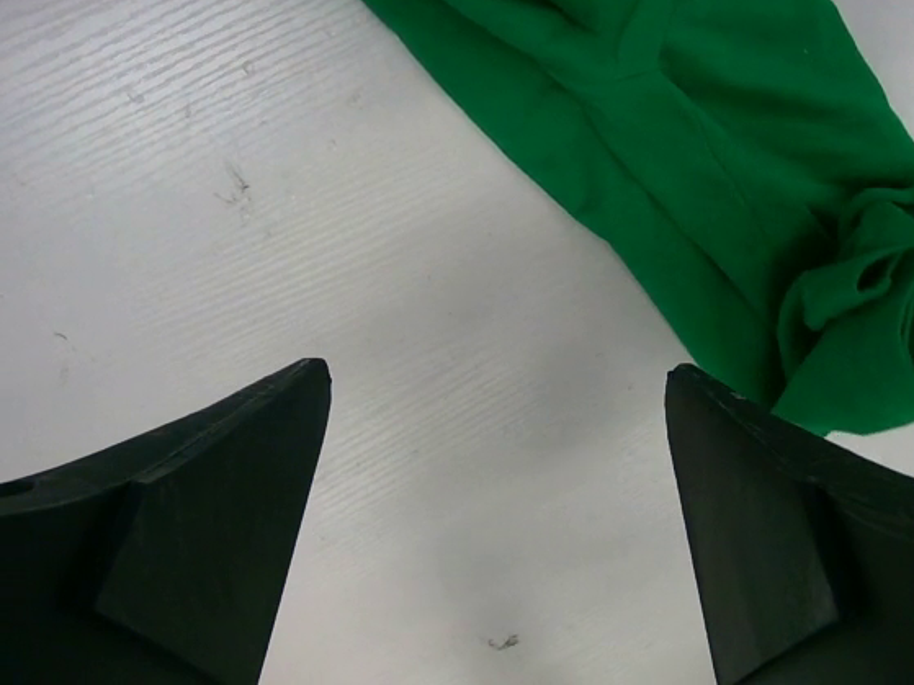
Q: I want to know how far the green t-shirt at (687, 97) is from the camera.
A: 28.1 cm.
Q: is the gripper right of the green t-shirt at (687, 97)
Write 1 for yes and 0 for no.
A: 0
